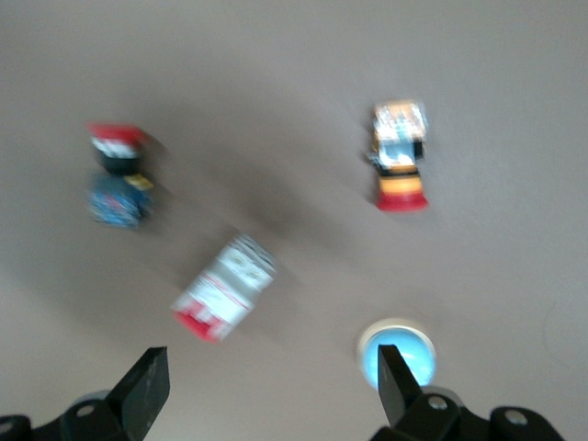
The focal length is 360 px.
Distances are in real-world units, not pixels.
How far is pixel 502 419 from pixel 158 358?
4.64 inches

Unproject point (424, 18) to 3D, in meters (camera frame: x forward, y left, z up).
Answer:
(0.254, -0.092, 0.146)

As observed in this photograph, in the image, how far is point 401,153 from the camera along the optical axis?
25.3cm

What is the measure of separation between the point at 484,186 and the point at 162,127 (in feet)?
0.867

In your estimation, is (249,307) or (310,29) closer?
(310,29)

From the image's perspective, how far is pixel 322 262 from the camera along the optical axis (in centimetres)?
30.8

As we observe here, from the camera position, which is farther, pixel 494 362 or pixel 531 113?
pixel 494 362

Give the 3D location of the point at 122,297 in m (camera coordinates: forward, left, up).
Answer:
(0.336, 0.165, -0.072)

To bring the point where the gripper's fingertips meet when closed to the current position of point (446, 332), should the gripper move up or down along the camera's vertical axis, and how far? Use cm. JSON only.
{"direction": "down", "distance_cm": 3.8}

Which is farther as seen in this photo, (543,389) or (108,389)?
(108,389)

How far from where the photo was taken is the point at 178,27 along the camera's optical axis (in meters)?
0.271

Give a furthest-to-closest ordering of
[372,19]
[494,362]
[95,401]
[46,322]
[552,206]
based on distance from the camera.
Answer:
[46,322] > [494,362] > [552,206] > [372,19] > [95,401]

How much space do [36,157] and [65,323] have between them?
0.164 metres

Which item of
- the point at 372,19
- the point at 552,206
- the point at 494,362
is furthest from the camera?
the point at 494,362

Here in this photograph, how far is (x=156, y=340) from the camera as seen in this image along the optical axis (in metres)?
0.345

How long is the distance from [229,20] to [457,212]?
233 millimetres

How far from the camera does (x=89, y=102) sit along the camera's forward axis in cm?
29.2

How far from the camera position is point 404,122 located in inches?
9.74

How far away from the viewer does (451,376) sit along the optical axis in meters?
0.324

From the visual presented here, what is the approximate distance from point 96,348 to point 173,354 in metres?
0.081

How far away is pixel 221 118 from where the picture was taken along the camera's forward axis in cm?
28.5

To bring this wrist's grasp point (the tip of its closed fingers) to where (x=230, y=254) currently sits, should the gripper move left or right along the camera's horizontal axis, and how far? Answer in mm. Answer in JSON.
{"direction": "left", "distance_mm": 40}

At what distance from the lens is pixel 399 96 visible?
0.269 m

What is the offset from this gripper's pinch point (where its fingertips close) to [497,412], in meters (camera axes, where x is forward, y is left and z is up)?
(-0.066, -0.067, 0.007)

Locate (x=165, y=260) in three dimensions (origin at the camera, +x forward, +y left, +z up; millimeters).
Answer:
(322, 118, -35)

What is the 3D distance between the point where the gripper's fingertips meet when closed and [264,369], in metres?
0.198

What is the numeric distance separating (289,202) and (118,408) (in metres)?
0.207
